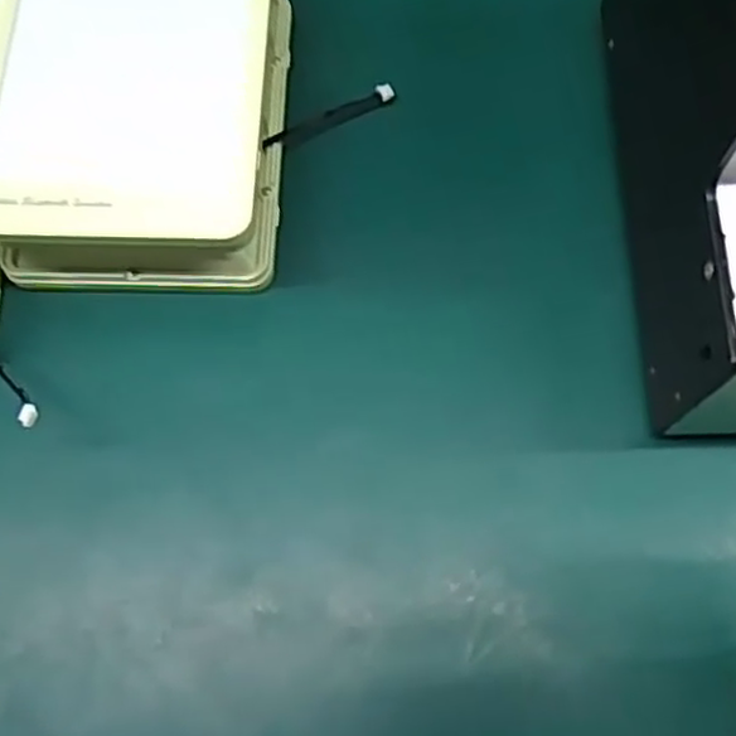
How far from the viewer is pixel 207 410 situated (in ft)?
0.999

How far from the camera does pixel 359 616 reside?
27.4cm

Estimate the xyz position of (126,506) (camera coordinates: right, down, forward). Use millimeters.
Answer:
(-84, 48, 296)

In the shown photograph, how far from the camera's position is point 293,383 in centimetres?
30.5

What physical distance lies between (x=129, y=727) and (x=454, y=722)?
10.2 cm

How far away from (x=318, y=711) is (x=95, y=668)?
0.073 m

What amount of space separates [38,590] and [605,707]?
19.2cm

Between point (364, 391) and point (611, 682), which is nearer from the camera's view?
point (611, 682)

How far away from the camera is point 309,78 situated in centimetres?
34.5

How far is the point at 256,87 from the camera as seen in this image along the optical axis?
29.3 cm

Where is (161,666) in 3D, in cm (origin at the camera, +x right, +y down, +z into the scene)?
(-6.6, 9.6, 27.1)

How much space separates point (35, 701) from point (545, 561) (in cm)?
17.1

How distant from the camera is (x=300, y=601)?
27.8cm

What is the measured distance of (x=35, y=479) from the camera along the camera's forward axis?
0.308m

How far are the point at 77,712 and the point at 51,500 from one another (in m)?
0.074

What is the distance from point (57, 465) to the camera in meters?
0.309

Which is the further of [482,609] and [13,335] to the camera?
[13,335]

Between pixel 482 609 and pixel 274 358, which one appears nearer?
pixel 482 609

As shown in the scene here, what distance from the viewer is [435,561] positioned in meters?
0.280

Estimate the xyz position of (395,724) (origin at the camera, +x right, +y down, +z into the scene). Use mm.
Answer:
(9, 112, 262)

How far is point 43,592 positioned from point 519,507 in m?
0.163
